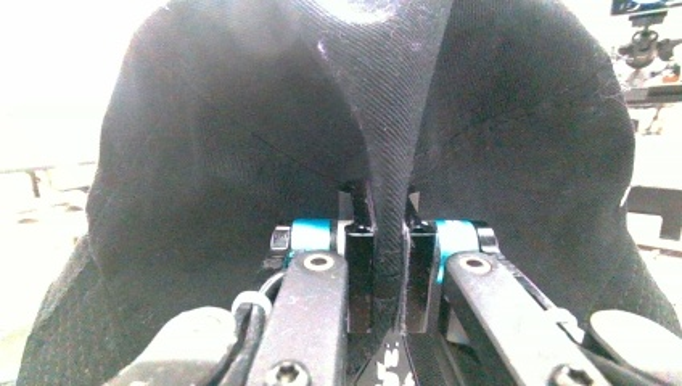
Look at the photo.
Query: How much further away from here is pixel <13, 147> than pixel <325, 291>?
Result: By about 133 cm.
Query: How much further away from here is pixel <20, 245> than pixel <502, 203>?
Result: By about 90 cm.
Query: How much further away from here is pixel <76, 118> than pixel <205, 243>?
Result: By about 141 cm.
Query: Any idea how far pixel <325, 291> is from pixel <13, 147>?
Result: They're about 188 cm apart.
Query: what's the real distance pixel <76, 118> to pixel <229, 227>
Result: My estimate is 184 cm.
